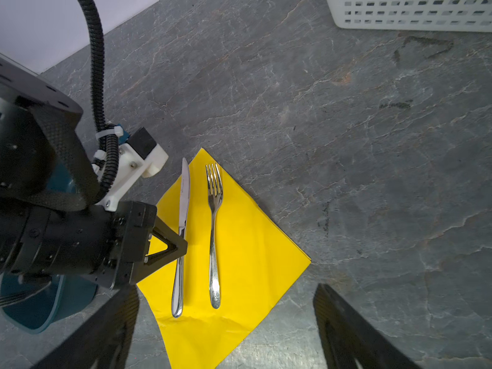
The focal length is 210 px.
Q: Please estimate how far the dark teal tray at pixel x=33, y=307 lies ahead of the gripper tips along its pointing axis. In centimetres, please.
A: Still 15.4 cm.
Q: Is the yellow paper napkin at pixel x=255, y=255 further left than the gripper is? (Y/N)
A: N
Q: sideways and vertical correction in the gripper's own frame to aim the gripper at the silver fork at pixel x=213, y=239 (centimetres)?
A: In gripper coordinates, pointing the fingers straight at the silver fork at pixel x=213, y=239 calls for a shift of 1.2 cm to the left and 9.8 cm down.
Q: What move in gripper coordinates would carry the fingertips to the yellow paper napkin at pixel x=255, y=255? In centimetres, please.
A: Using the gripper's own axes, the move from the fingertips to the yellow paper napkin at pixel x=255, y=255 is 3.8 cm to the right, 9.6 cm down and 11.4 cm forward.
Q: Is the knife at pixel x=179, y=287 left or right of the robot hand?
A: Hmm, left.
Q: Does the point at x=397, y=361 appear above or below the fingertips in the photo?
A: The point at x=397, y=361 appears below the fingertips in the photo.
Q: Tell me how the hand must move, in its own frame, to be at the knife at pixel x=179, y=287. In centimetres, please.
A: The fingertips will meet the knife at pixel x=179, y=287 after a gripper-frame move of 5.7 cm to the left, 15.3 cm down and 11.9 cm forward.
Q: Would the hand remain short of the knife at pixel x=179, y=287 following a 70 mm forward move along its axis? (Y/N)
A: Y
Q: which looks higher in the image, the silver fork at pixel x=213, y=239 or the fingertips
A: In the image, the silver fork at pixel x=213, y=239 appears higher than the fingertips.
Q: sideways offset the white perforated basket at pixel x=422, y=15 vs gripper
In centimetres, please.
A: Should be 19.4 cm to the right.
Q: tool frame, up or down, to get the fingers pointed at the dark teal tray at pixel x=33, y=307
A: To aim directly at the dark teal tray at pixel x=33, y=307, the end effector must shift, in its own frame, down.
